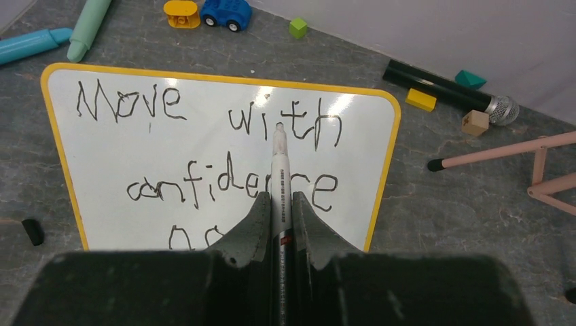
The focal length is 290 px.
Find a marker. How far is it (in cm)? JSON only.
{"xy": [20, 47], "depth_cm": 50.7}
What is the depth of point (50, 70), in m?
0.274
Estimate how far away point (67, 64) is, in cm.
27.3
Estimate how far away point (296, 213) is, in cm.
10.9
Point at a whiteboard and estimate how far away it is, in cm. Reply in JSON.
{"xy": [162, 132], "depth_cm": 29.7}
